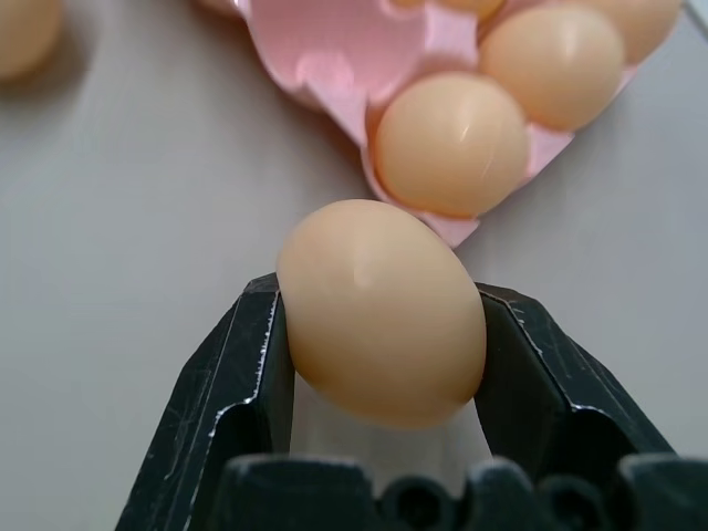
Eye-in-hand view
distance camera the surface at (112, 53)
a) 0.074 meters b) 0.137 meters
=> b
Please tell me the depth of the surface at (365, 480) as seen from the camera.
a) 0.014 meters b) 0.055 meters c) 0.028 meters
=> b
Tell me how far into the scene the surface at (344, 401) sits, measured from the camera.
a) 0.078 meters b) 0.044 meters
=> a
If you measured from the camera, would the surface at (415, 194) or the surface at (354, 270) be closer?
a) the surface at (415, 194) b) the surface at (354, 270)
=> b
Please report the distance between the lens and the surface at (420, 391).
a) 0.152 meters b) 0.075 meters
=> b
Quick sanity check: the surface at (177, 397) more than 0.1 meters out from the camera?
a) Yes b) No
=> b
